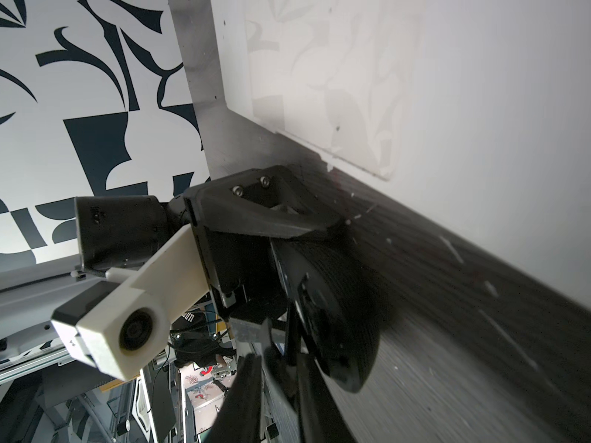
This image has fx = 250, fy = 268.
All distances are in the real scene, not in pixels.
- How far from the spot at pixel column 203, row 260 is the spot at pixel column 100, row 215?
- 0.086 meters.
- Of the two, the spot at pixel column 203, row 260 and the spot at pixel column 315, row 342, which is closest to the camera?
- The spot at pixel column 315, row 342.
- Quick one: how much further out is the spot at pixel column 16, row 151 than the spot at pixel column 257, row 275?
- 0.330 meters.
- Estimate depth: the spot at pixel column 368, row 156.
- 0.090 meters.
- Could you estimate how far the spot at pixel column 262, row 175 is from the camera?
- 0.159 meters.
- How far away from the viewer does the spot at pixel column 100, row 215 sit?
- 0.179 meters.
